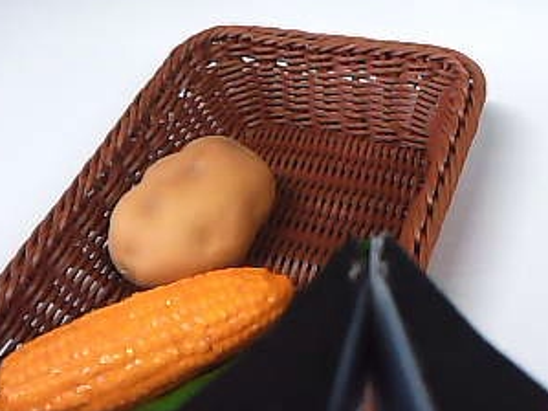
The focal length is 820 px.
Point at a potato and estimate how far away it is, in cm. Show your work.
Position in the image: (191, 221)
Opposite edges: (129, 280), (255, 154)
Apparent size = √((255 − 129)² + (280 − 154)²) = 178 px
Actual size ≈ 8.5 cm
Depth = focal length × actual size / apparent size = 820 × 8.5 / 178 = 39.2 cm
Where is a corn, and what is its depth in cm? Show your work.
Position in the image: (142, 345)
Opposite edges: (121, 301), (160, 394)
Apparent size = √((160 − 121)² + (394 − 301)²) = 101 px
Actual size ≈ 4.4 cm
Depth = focal length × actual size / apparent size = 820 × 4.4 / 101 = 35.7 cm
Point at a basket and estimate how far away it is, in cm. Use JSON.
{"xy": [361, 125], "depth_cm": 48.7}
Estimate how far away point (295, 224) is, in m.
0.45
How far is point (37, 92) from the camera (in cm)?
58.0
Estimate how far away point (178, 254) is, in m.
0.39
